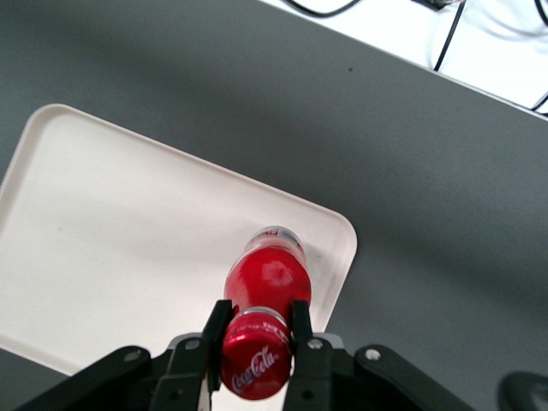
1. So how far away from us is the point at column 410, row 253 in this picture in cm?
36
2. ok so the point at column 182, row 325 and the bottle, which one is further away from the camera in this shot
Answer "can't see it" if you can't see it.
point at column 182, row 325
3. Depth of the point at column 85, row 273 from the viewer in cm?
35
